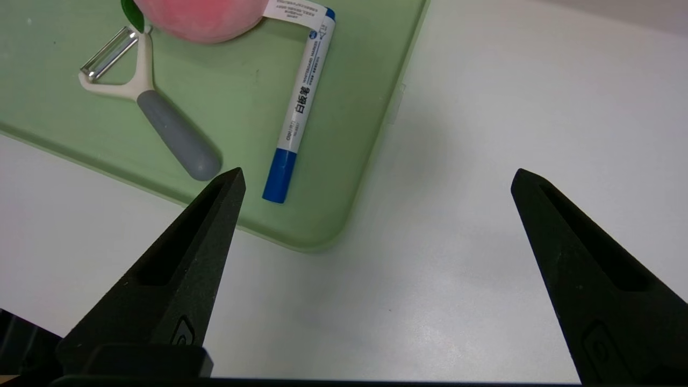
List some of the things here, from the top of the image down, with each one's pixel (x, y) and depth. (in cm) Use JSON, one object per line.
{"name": "blue and white marker", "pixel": [309, 71], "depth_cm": 24.9}
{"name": "green tray", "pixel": [236, 92], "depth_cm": 27.1}
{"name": "gray handled peeler", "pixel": [193, 152], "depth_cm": 25.3}

